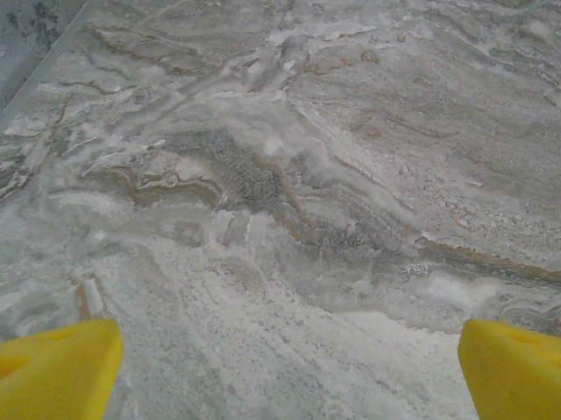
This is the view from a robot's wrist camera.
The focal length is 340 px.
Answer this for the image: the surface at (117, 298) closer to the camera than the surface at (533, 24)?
Yes

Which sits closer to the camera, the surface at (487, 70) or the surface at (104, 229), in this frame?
Closer: the surface at (104, 229)

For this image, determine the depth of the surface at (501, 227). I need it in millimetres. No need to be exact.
Somewhere near 190 millimetres.

